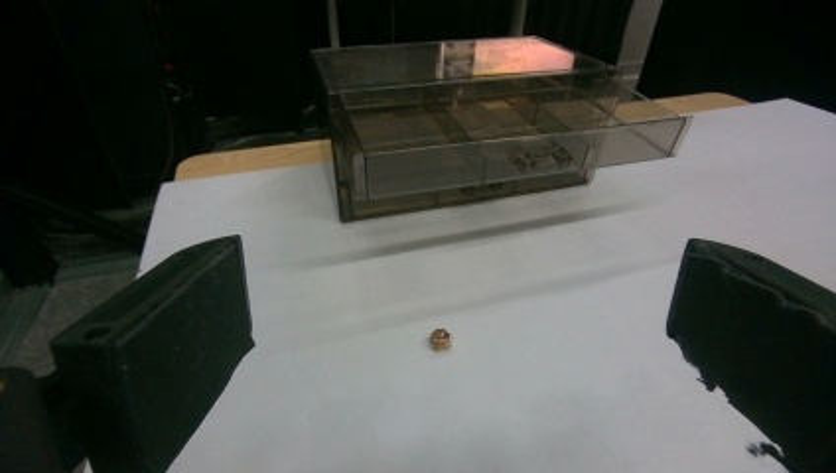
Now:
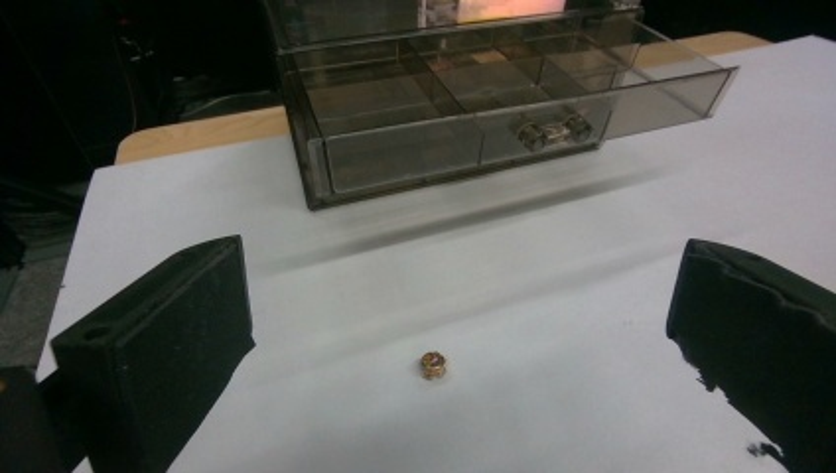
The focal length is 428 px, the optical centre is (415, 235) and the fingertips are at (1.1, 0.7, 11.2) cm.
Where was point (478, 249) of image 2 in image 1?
[481, 257]
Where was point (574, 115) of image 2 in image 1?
[558, 148]
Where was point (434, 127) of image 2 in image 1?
[448, 152]
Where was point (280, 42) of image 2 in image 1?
[331, 85]
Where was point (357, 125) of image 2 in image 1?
[390, 147]
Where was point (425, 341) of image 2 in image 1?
[434, 323]
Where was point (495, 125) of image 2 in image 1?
[497, 157]
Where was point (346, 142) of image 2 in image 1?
[380, 160]
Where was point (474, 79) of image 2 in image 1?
[481, 120]
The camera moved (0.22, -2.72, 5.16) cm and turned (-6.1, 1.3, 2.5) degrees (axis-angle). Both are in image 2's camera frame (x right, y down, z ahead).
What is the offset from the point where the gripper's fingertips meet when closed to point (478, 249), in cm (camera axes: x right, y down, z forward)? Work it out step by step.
In image 1: (481, 257)
Lens distortion: small
With the camera's turn undone = (481, 257) rotated by (6.1, -1.3, -2.5) degrees = (471, 209)
Parallax in y = 209 - 249 = -40 px
Pixels from centre = 209 - 235 = -26 px
Depth = (focal length * move down - pixels from centre * move ahead) / parallax = (428 * (-2.72) - (-26) * 5.16) / (-40) = (-1164.16 - (-134.16)) / (-40) = -1030 / (-40) = 25.8 cm
Right of the camera = (x - centre x) * depth / focal length = (478 - 415) * 25.8 / 428 = 3.8 cm
Down from the camera = (y - centre y) * depth / focal length = (249 - 235) * 25.8 / 428 = 0.8 cm
Offset = (right, down, depth) - fingertips = (3.8, 0.8, 25.8) - (1.1, 0.7, 11.2) = (2.7, 0.1, 14.6) cm
Would the fingertips close on that exact spot? no
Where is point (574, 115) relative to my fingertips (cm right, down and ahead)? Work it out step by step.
In image 1: (558, 148)
Lens distortion: small
With the camera's turn undone = (558, 148) rotated by (6.1, -1.3, -2.5) degrees = (546, 94)
Parallax in x = 546 - 574 = -28 px
Pixels from centre = 546 - 415 = 131 px
Depth = (focal length * move right - pixels from centre * move ahead) / parallax = (428 * 0.22 - 131 * 5.16) / (-28) = (94.16 - 675.96) / (-28) = -581.8 / (-28) = 20.8 cm
Right of the camera = (x - centre x) * depth / focal length = (574 - 415) * 20.8 / 428 = 7.7 cm
Down from the camera = (y - centre y) * depth / focal length = (115 - 235) * 20.8 / 428 = -5.8 cm
Offset = (right, down, depth) - fingertips = (7.7, -5.8, 20.8) - (1.1, 0.7, 11.2) = (6.6, -6.5, 9.6) cm
Would the fingertips close on that exact spot? no
